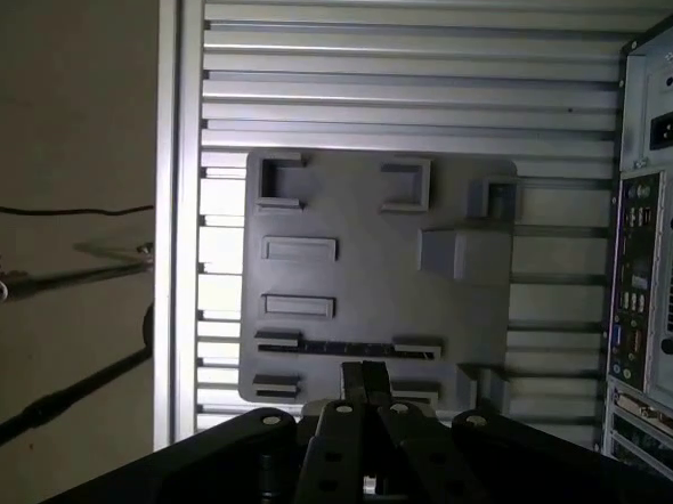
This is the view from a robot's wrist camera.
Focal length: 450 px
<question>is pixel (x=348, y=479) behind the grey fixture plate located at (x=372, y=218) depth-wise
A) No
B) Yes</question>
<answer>A)</answer>
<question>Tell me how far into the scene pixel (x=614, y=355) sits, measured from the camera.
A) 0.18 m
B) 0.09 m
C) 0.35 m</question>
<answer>C)</answer>
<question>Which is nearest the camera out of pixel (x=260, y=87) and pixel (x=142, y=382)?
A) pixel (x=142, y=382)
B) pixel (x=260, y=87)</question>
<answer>B)</answer>
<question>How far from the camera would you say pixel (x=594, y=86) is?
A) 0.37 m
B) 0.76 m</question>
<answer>A)</answer>
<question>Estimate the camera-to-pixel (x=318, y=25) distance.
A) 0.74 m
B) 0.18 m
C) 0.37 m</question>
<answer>C)</answer>
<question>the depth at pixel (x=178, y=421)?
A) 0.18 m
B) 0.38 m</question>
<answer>B)</answer>
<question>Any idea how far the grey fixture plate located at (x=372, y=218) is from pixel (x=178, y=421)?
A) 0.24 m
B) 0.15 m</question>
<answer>A)</answer>
